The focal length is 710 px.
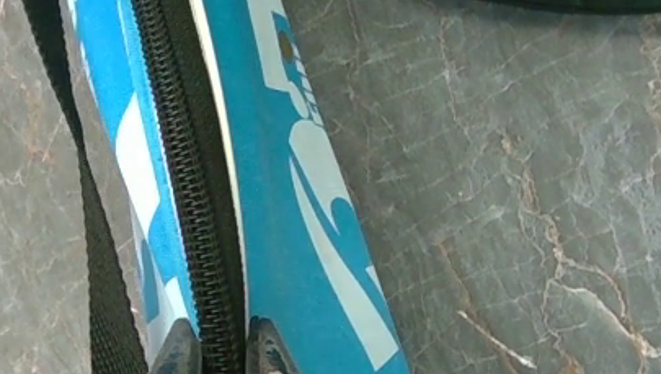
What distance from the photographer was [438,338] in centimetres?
28.4

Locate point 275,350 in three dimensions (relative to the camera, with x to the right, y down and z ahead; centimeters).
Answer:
(-1.0, 2.8, 11.8)

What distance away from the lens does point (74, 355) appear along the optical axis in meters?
0.387

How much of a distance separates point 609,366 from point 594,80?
9.8cm

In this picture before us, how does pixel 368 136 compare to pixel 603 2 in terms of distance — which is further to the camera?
pixel 368 136

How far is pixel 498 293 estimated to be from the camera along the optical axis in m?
0.272

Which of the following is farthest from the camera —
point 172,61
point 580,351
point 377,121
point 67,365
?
point 67,365

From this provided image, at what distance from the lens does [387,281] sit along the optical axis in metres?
0.292

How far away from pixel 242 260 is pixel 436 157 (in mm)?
167

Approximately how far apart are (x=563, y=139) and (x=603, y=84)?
22mm

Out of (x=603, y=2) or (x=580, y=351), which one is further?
(x=580, y=351)

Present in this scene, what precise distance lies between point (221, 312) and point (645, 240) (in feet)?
0.582

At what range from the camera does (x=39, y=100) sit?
38.7 centimetres

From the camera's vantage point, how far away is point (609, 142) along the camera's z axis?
25.2 cm

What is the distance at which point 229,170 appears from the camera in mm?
131

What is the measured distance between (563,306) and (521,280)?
0.017 meters

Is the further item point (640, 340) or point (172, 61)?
point (640, 340)

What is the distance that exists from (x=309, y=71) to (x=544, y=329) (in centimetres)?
13.8

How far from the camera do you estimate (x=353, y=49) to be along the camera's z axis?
0.295 m

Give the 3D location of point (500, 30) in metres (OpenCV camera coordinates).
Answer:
(0.059, -0.055, 0.268)

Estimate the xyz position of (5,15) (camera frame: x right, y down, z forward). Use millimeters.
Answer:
(-189, -100, 397)

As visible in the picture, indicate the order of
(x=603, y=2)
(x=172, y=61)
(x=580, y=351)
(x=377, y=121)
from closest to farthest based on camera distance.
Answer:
(x=172, y=61), (x=603, y=2), (x=580, y=351), (x=377, y=121)

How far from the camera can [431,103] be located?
0.920 ft
